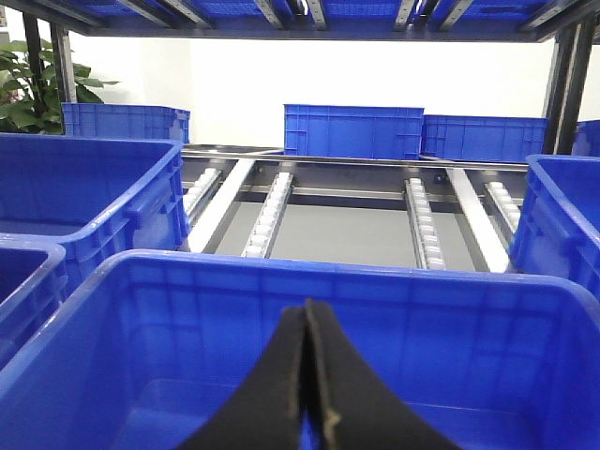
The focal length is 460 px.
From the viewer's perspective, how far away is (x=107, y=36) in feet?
6.682

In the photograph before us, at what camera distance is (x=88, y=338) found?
393mm

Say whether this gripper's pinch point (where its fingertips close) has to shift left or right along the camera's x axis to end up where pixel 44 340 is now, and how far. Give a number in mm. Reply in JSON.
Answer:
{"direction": "left", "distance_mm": 189}

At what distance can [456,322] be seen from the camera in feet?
1.408

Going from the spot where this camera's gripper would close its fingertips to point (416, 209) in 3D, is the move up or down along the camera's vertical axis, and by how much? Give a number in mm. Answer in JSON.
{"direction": "up", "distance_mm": 42}

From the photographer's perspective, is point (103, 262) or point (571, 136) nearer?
point (103, 262)

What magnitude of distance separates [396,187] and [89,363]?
2.733ft

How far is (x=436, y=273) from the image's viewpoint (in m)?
0.417

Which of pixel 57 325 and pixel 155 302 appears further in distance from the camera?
pixel 155 302

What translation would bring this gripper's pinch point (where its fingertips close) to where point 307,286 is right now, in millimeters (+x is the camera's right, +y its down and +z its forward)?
(7, 35, 313)

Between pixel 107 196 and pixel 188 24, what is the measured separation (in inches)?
56.62

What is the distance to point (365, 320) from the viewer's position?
439mm

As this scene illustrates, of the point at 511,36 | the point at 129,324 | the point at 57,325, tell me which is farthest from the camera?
the point at 511,36

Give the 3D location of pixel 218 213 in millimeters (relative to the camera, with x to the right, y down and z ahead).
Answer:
(-145, -2, 855)

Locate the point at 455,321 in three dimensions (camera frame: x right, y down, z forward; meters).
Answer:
(0.146, 0.099, 0.429)

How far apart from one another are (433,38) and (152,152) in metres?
1.552

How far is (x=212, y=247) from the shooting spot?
78.5cm

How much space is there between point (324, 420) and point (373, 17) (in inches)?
79.23

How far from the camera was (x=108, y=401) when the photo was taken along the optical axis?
43.1cm

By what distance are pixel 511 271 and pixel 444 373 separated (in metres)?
0.298

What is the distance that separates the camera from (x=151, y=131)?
1.893 m

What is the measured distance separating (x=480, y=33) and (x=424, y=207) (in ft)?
4.223

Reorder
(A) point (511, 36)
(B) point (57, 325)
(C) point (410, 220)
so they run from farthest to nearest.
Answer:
1. (A) point (511, 36)
2. (C) point (410, 220)
3. (B) point (57, 325)

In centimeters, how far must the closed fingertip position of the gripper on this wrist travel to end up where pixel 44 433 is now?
31.8

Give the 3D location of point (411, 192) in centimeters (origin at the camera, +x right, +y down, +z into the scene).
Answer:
(25.2, -4.8, 101.9)

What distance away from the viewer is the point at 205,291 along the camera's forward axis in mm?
447

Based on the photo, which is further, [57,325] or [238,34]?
[238,34]
